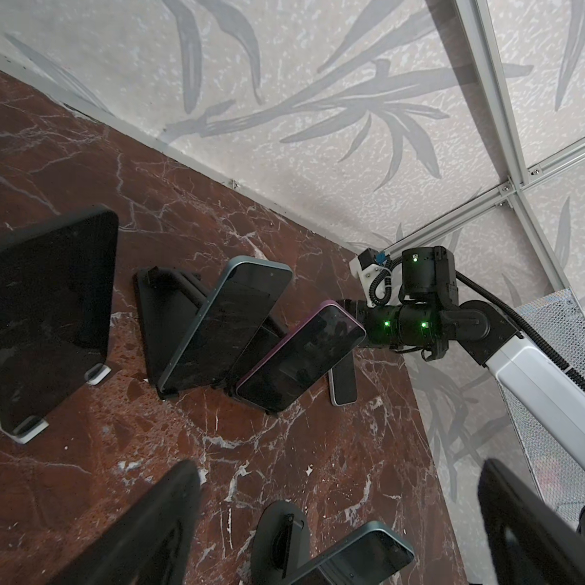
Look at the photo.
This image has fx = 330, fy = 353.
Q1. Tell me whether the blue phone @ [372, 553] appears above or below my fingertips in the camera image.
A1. Below.

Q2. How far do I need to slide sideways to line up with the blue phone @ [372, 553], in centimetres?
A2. 3 centimetres right.

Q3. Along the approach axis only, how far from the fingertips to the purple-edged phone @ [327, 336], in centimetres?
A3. 23 centimetres.

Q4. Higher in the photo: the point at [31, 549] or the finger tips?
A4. The finger tips.

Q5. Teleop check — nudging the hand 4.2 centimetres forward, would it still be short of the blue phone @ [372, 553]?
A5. Yep.

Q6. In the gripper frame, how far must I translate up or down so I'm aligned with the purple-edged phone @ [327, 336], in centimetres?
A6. 11 centimetres down.

